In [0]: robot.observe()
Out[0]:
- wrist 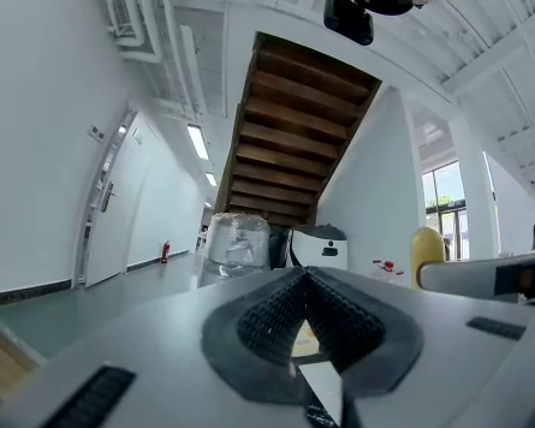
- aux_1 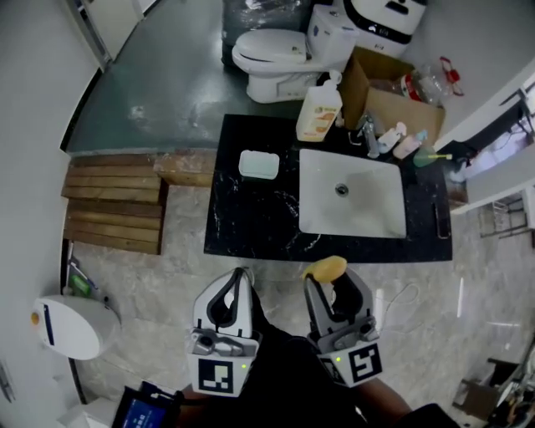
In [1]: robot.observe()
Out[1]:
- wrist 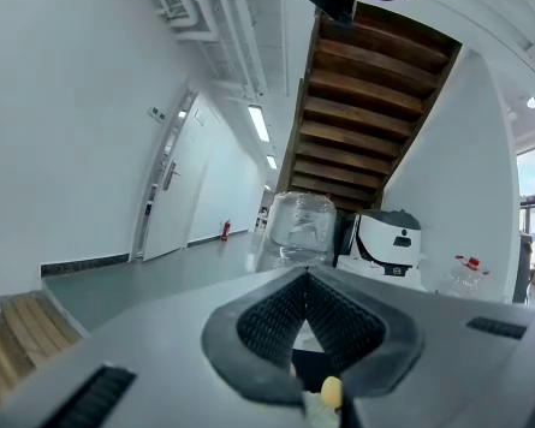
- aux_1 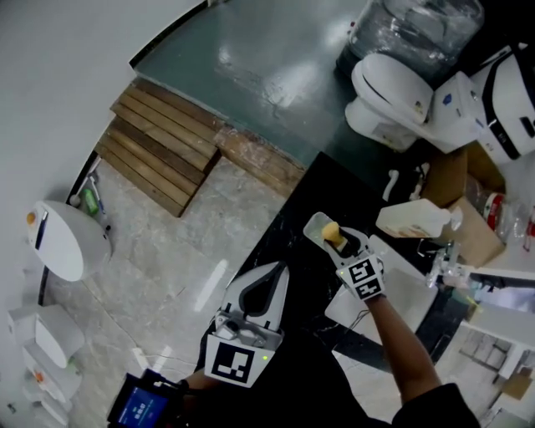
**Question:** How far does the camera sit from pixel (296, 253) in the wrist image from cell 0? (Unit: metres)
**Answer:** 1.62

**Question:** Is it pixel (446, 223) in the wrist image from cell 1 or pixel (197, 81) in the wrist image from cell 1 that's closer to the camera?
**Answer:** pixel (446, 223) in the wrist image from cell 1

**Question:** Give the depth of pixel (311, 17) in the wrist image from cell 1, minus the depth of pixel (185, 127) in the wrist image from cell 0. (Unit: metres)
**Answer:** -1.93

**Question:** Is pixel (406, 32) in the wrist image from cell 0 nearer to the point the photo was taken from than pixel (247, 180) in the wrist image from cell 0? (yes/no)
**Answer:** Yes

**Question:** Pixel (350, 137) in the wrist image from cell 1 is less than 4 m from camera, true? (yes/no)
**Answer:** Yes

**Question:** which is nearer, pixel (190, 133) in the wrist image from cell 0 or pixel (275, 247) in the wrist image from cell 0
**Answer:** pixel (275, 247) in the wrist image from cell 0

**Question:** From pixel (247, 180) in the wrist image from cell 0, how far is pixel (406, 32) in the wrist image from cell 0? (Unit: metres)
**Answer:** 2.37

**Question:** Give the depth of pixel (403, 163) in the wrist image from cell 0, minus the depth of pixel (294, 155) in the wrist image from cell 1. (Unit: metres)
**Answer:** -0.92

